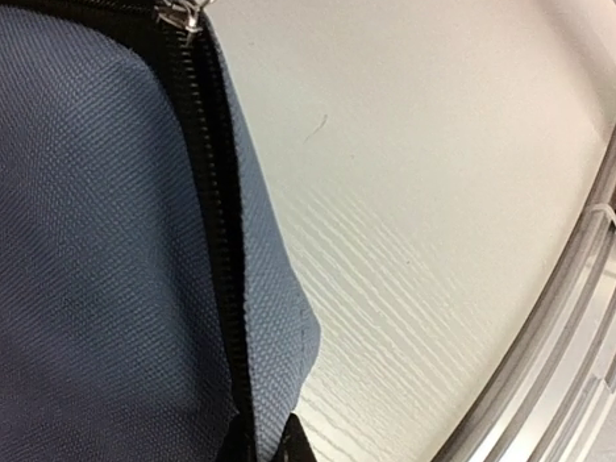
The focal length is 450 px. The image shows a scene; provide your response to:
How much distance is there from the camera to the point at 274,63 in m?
0.184

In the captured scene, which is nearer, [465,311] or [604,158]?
[465,311]

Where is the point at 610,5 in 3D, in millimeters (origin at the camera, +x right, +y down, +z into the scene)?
(304, -212, 335)

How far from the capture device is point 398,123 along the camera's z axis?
8.05 inches

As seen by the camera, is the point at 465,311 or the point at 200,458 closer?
the point at 200,458

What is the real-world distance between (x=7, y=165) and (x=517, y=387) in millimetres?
240

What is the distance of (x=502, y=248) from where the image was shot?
8.65 inches

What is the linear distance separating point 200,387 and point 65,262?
0.186 ft

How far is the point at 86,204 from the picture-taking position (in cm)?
12.5

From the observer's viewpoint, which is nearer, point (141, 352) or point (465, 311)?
point (141, 352)

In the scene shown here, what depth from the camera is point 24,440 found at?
11.2cm

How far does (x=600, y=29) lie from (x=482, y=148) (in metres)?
0.231

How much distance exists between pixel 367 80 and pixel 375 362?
127 mm

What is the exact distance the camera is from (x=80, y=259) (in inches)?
4.90

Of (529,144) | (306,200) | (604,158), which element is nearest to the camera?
(306,200)

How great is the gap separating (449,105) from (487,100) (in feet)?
0.103

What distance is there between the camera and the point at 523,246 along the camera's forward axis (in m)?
0.227

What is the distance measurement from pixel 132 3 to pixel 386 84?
0.126 m

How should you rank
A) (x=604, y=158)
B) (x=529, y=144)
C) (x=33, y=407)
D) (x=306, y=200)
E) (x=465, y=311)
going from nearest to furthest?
(x=33, y=407) < (x=306, y=200) < (x=465, y=311) < (x=529, y=144) < (x=604, y=158)

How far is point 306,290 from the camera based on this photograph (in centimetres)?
17.6

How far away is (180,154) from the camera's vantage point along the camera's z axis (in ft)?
0.431

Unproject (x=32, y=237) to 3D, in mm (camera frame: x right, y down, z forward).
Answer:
(-85, 3, 120)

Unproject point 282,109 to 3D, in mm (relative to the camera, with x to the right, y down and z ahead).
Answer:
(-10, -51, 182)
